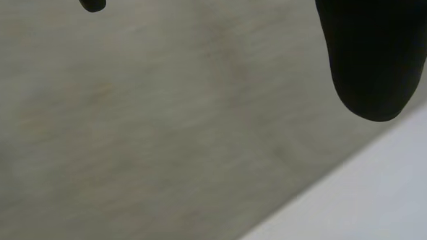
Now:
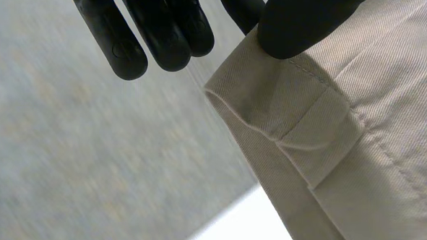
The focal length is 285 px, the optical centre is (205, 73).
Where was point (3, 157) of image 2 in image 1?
[22, 155]
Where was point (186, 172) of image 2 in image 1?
[212, 183]
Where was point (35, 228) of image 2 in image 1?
[51, 233]
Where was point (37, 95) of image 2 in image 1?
[60, 90]
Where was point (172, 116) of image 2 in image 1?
[201, 122]
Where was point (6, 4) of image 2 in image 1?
out of view
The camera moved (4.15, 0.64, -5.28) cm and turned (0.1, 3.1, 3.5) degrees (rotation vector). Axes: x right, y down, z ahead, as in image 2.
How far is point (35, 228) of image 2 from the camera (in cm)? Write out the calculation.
Match in image 1: (51, 233)
Lens distortion: small
Without the rotation = (51, 233) rotated by (-0.1, -3.1, -3.5) degrees = (41, 248)
Disparity in y = 248 - 228 = 20 px
Pixels from centre = 248 - 73 = 175 px
Depth = (focal length · move down - pixels from centre · move ahead) / disparity = (285 · 0.64 - 175 · (-5.28)) / 20 = (182.4 - (-924)) / 20 = 1106.4 / 20 = 55.3 cm
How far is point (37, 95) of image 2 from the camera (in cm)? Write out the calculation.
Match in image 1: (60, 90)
Lens distortion: small
Without the rotation = (60, 90) rotated by (-0.1, -3.1, -3.5) degrees = (41, 101)
Disparity in y = 101 - 95 = 6 px, too small to triangulate
Depth ≈ 58.5 cm
